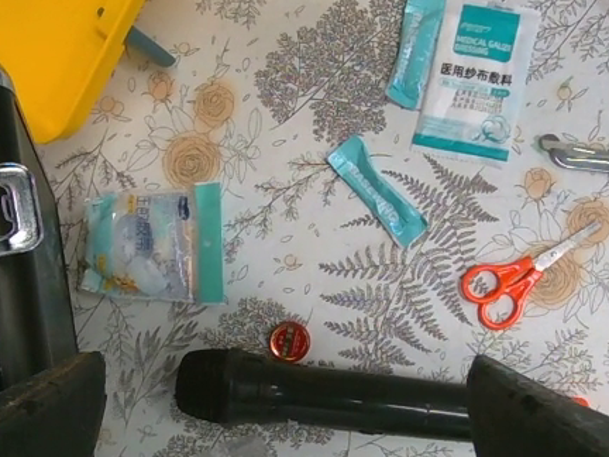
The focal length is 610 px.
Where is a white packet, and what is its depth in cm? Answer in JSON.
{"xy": [471, 109], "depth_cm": 37.7}
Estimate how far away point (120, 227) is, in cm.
39.0
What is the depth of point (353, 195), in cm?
38.9
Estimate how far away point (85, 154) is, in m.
0.413
